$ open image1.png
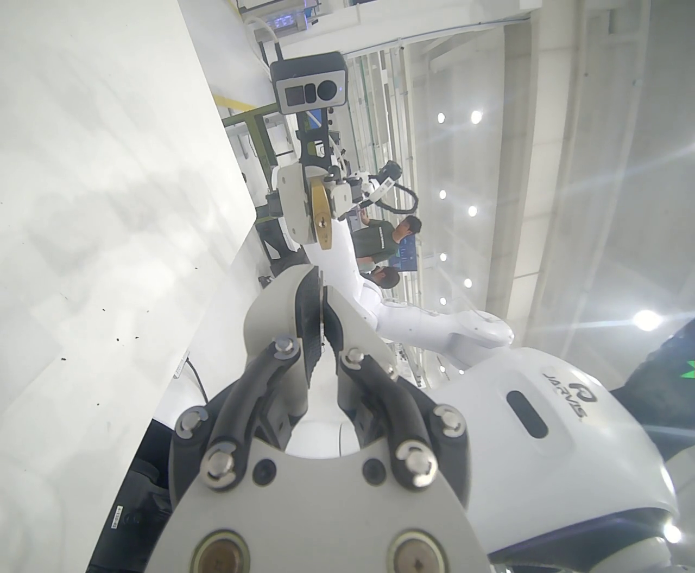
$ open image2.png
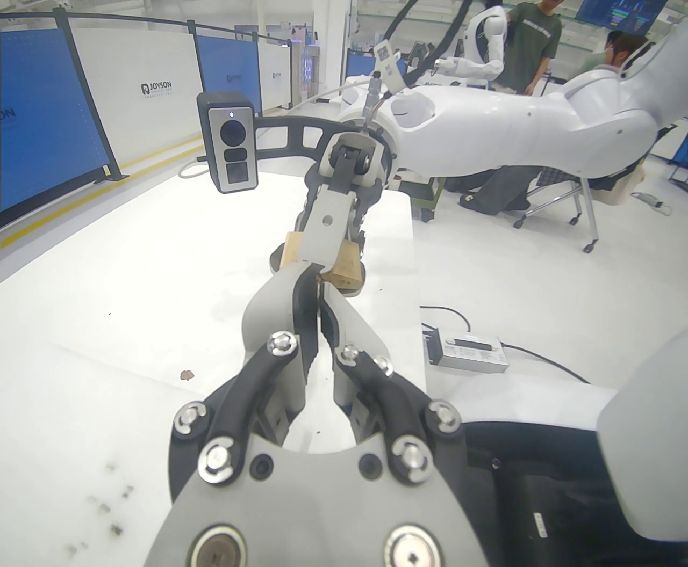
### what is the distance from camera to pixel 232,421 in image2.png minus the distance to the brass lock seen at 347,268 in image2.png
-7.6 centimeters

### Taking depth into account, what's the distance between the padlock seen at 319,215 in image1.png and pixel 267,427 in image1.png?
14.1 centimeters

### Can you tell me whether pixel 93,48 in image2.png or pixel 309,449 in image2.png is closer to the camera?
Pixel 309,449 in image2.png

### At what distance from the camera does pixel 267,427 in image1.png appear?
8.0 centimeters

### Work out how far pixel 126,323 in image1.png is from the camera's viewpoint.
23.5 centimeters

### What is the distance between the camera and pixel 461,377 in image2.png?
94.7 centimeters

